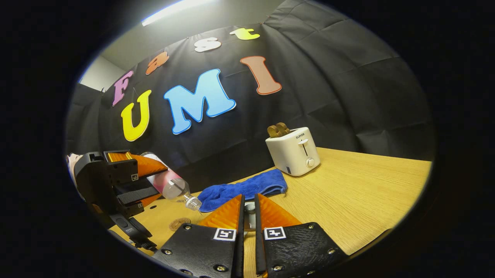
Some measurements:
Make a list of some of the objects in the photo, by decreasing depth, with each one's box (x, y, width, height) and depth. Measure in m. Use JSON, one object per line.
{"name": "orange letter", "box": [240, 56, 42, 39], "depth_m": 0.639}
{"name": "blue letter M", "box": [164, 69, 72, 65], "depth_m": 0.601}
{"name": "white toaster", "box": [265, 127, 55, 49], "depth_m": 0.362}
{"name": "blue towel", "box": [198, 169, 89, 43], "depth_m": 0.339}

